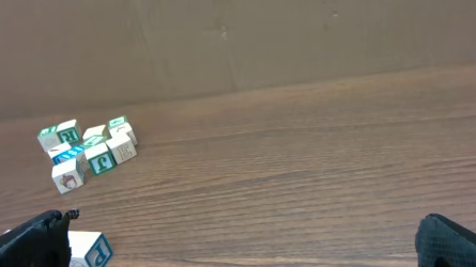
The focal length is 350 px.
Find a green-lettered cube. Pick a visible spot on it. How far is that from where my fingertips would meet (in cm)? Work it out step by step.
Where the fingertips would meet: at (250, 230), depth ≈ 9.5 cm
Green-lettered cube: at (98, 154), depth ≈ 48.1 cm
Forward = object depth − fingertip depth = 48.1 − 9.5 = 38.6 cm
Right of the fingertips ≈ -21.1 cm
Down from the fingertips ≈ 3.6 cm
Total distance = √(forward² + right² + down²) = √(38.6² + (-21.1)² + 3.6²) = 44.1 cm
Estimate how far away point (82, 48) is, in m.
0.681
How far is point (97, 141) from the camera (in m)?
0.516
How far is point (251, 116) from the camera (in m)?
0.548
